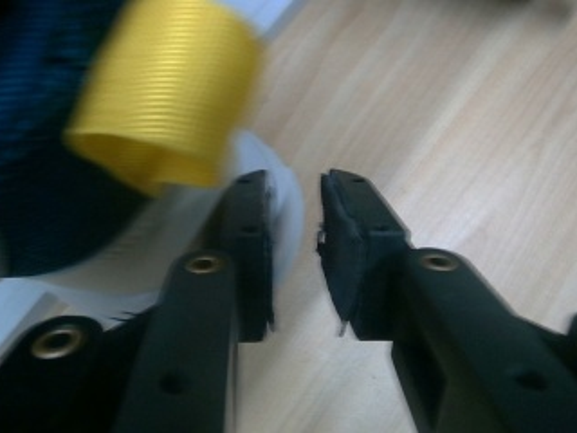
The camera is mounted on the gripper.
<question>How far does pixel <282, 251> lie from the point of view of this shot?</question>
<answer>0.164 metres</answer>
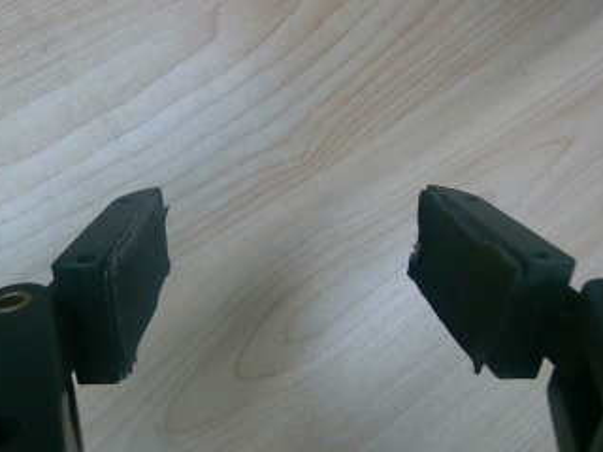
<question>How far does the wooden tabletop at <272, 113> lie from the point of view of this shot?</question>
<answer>0.167 metres</answer>
